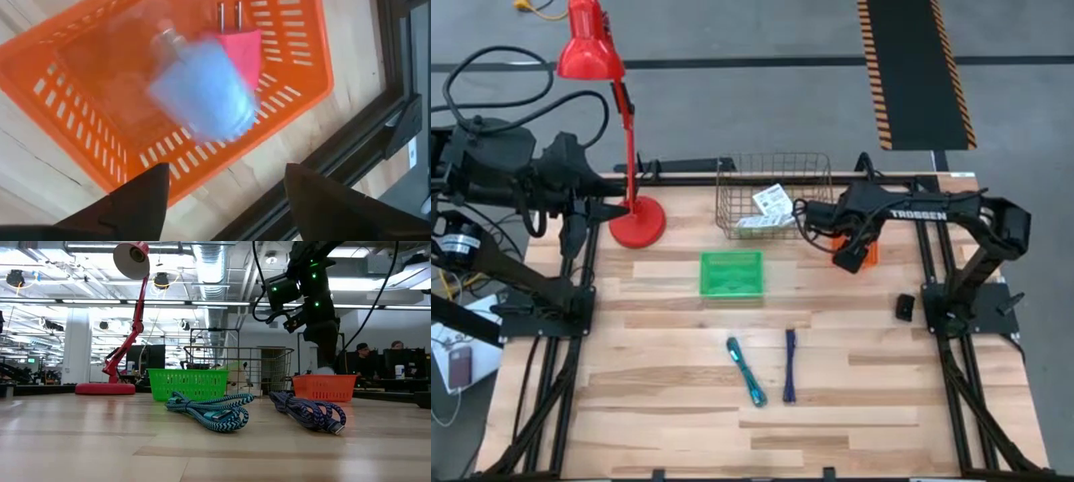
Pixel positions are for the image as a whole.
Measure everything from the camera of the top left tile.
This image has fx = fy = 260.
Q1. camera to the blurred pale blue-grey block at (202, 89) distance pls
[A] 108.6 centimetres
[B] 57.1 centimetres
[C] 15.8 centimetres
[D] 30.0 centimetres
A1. C

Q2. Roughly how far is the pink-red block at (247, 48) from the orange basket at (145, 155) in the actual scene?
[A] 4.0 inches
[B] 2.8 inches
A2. A

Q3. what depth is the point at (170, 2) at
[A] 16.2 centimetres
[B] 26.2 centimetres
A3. A

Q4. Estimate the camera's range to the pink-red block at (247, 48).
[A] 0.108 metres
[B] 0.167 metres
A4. B

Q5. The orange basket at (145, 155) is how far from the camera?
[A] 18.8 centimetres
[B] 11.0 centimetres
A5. A

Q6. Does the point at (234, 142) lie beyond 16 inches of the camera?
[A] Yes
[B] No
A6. B

